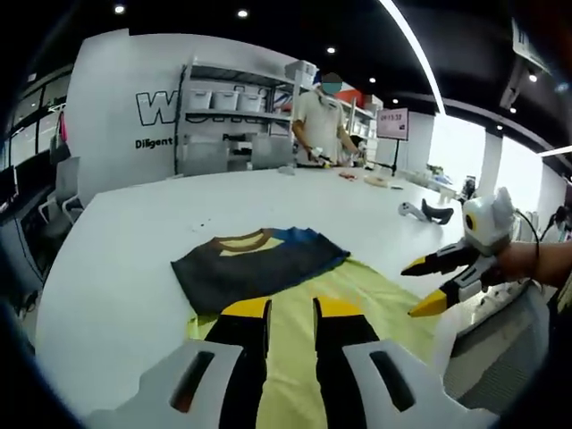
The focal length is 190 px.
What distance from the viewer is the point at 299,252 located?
383mm

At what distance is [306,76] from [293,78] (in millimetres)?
197

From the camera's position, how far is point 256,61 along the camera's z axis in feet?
7.457

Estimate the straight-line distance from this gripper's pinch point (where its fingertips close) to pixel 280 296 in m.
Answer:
0.173

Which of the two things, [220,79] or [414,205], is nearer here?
[414,205]

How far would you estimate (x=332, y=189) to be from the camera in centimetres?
92.8

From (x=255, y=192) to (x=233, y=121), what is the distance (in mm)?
2312

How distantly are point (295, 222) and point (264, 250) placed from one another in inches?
6.90

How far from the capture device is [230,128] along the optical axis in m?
2.523

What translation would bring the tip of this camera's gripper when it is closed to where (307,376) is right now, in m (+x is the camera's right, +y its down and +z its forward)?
(0.022, 0.134, 0.032)

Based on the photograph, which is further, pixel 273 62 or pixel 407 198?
pixel 273 62

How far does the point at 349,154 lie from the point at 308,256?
2024 mm

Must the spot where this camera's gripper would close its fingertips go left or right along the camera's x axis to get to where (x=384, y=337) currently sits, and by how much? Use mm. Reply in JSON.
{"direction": "right", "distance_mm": 137}

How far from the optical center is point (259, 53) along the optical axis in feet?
7.293

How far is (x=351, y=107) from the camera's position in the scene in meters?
3.266

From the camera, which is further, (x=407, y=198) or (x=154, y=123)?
(x=154, y=123)

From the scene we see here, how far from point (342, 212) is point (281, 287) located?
1.401ft

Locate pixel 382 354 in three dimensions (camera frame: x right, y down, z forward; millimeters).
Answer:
(32, 49, 47)

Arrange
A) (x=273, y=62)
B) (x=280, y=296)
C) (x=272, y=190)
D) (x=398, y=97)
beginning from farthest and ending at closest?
(x=398, y=97) → (x=273, y=62) → (x=272, y=190) → (x=280, y=296)

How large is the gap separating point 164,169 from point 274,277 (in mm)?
2525

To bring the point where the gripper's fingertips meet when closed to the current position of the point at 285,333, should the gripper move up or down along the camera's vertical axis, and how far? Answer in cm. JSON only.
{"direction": "down", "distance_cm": 10.6}

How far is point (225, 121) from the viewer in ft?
7.995

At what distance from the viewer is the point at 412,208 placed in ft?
2.227

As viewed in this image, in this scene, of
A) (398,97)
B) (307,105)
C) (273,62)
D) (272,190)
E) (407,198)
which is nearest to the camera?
(272,190)

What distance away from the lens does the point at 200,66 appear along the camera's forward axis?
1425 millimetres

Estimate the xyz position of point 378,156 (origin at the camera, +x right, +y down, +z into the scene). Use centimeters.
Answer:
(229.7, -149.6, 443.8)

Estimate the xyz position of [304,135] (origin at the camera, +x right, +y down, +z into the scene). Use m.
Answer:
(0.109, -0.626, 1.422)
